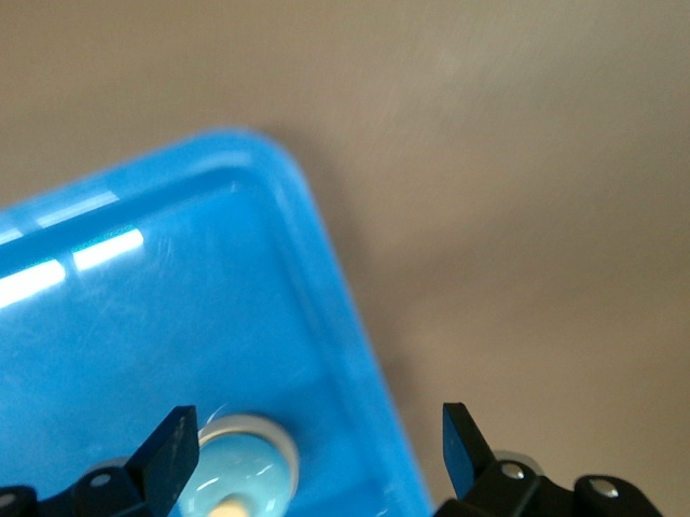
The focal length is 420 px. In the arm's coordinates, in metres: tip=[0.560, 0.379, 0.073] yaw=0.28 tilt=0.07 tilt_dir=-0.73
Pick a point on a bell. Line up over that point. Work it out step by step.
Bell: pixel (243, 470)
Going straight down, the gripper lands at: (322, 343)
Offset right in the picture ≈ -0.043 m
Offset up in the picture ≈ -0.057 m
Picture right, in the arm's axes = (cos(yaw), sin(yaw)) = (cos(0.28), sin(0.28)) = (0.961, 0.276)
Picture up, in the arm's axes = (-sin(yaw), cos(yaw)) = (-0.276, 0.961)
Move = offset right · picture right + offset up · picture up = -0.043 · (0.961, 0.276) + (-0.057) · (-0.276, 0.961) = (-0.026, -0.067) m
Target = tip + move = (0.560, 0.379) + (-0.026, -0.067) = (0.534, 0.312) m
Distance to move = √((-0.026)² + (-0.067)²) = 0.072 m
Lined up to begin with (within 0.02 m)? 0.072 ≥ 0.02, so no
